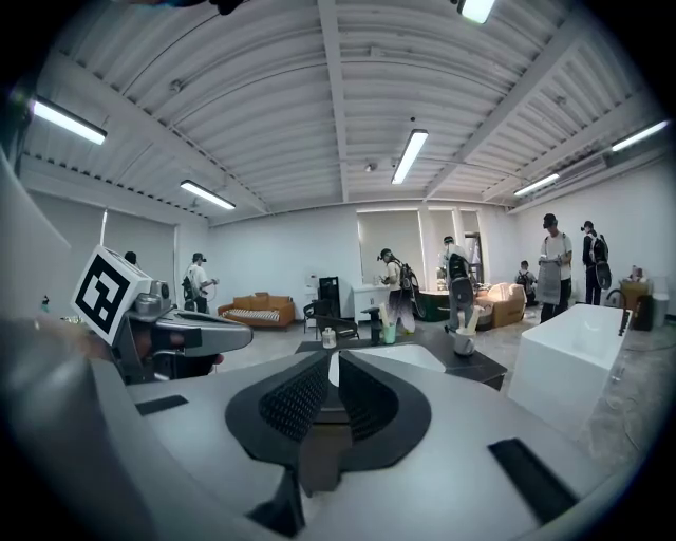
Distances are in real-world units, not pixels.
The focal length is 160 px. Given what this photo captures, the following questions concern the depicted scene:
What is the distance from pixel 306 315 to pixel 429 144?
3441 millimetres

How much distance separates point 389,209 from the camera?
3.550 meters

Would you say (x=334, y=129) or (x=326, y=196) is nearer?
(x=334, y=129)

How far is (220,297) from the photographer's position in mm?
3652

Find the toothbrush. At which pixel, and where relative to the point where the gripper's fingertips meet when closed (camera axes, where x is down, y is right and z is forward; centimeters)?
[473, 324], offset (16.4, 57.2, 40.4)

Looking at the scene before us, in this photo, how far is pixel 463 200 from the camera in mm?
3130

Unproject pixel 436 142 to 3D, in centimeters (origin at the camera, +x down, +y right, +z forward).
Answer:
(-187.5, 147.7, 170.0)

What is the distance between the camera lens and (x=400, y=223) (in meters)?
3.590

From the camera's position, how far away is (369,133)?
1.672 meters

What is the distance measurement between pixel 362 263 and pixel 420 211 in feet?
6.394

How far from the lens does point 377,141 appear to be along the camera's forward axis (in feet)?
5.920

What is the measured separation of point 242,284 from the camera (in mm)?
3637

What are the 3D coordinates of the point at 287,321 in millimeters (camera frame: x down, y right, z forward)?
(1058, -985, 3207)

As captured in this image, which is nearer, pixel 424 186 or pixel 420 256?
pixel 424 186

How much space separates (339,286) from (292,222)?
187.7 cm

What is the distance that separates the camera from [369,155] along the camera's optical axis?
6.987 ft

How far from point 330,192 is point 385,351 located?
3.327 metres

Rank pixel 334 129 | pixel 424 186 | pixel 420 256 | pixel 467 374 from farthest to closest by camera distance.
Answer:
pixel 420 256 > pixel 424 186 > pixel 334 129 > pixel 467 374
